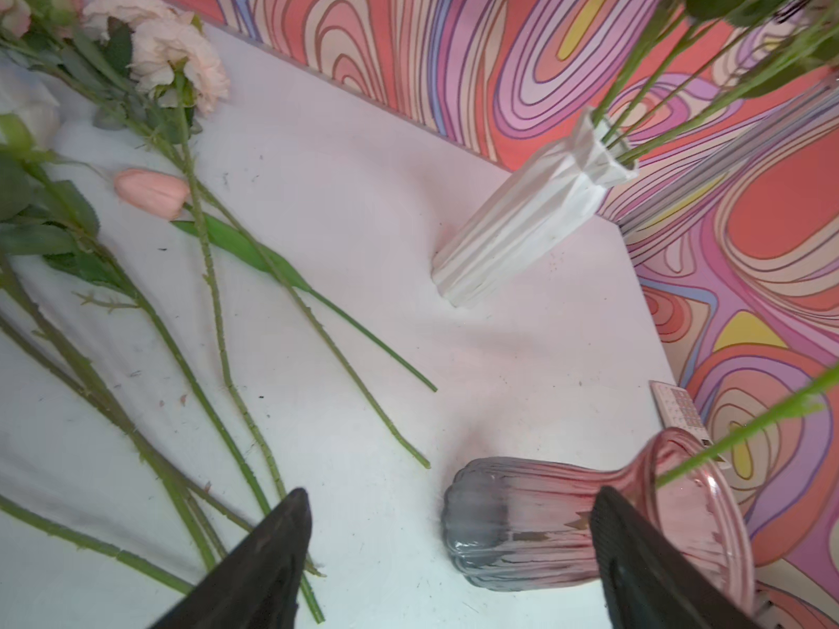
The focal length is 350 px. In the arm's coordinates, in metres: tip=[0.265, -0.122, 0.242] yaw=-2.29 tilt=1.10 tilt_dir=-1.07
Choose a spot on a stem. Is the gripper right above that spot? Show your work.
Stem: at (55, 529)
Where the gripper would land: (271, 523)
Error right in the image: about -0.116 m
Error up in the image: about -0.003 m
Image right, in the arm's axes = (cos(yaw), sin(yaw)) = (cos(-2.29), sin(-2.29)) = (-0.659, -0.752)
Image up, in the arm's axes = (-sin(yaw), cos(yaw)) = (0.752, -0.659)
Move = error right * image right + error up * image up = -0.116 * (-0.659, -0.752) + (-0.003) * (0.752, -0.659) = (0.074, 0.089) m
New position = tip + move = (0.265, -0.122) + (0.074, 0.089) = (0.339, -0.033) m
Distance to move = sqrt(0.074^2 + 0.089^2) = 0.116 m
Lined up (within 0.02 m)? 0.116 >= 0.02, so no
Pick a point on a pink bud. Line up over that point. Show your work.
Pink bud: at (157, 193)
Where the gripper would land: (271, 523)
Error right in the image: about -0.140 m
Error up in the image: about 0.214 m
Image right, in the arm's axes = (cos(yaw), sin(yaw)) = (cos(-2.29), sin(-2.29)) = (-0.659, -0.752)
Image up, in the arm's axes = (-sin(yaw), cos(yaw)) = (0.752, -0.659)
Move = error right * image right + error up * image up = -0.140 * (-0.659, -0.752) + 0.214 * (0.752, -0.659) = (0.253, -0.036) m
New position = tip + move = (0.265, -0.122) + (0.253, -0.036) = (0.518, -0.158) m
Distance to move = sqrt(0.253^2 + (-0.036)^2) = 0.256 m
Lined up before moving (within 0.02 m)? 0.256 >= 0.02, so no
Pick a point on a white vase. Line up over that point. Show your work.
White vase: at (551, 195)
Where the gripper would land: (271, 523)
Error right in the image: about 0.143 m
Error up in the image: about 0.236 m
Image right, in the arm's axes = (cos(yaw), sin(yaw)) = (cos(-2.29), sin(-2.29)) = (-0.659, -0.752)
Image up, in the arm's axes = (-sin(yaw), cos(yaw)) = (0.752, -0.659)
Move = error right * image right + error up * image up = 0.143 * (-0.659, -0.752) + 0.236 * (0.752, -0.659) = (0.083, -0.263) m
New position = tip + move = (0.265, -0.122) + (0.083, -0.263) = (0.348, -0.385) m
Distance to move = sqrt(0.083^2 + (-0.263)^2) = 0.276 m
Lined up before moving (within 0.02 m)? 0.276 >= 0.02, so no
